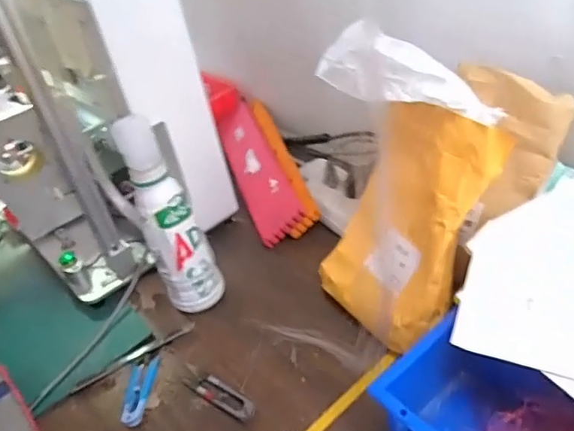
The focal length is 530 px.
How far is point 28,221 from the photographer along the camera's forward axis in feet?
2.624

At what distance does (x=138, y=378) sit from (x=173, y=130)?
297mm

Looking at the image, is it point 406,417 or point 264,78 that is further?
point 264,78

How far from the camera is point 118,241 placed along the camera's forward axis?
0.686 metres

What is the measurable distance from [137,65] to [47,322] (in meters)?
0.341

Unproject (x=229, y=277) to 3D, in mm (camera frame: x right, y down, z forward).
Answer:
(-74, 79, 686)

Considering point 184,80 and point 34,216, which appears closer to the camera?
point 184,80

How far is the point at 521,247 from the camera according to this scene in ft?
1.585

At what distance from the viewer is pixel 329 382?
0.539 meters

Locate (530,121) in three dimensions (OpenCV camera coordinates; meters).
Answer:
(0.232, -0.090, 0.507)

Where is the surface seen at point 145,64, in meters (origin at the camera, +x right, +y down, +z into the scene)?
(-0.164, -0.175, 0.613)

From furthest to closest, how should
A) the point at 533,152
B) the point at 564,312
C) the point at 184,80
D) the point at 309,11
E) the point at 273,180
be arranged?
the point at 309,11 → the point at 273,180 → the point at 184,80 → the point at 533,152 → the point at 564,312

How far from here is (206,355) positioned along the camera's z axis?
0.601 metres

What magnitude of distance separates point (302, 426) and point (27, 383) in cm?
31.9

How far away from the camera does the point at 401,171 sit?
0.552 metres

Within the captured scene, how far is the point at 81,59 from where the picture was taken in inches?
28.10

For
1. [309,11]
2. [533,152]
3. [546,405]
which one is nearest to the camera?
[546,405]

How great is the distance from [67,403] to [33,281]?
255 millimetres

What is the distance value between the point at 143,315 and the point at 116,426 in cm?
15.1

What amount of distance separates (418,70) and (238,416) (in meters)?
0.363

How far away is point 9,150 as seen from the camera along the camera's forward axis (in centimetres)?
86.2

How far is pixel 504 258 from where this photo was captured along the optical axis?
0.476m

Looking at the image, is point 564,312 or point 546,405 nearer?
point 546,405
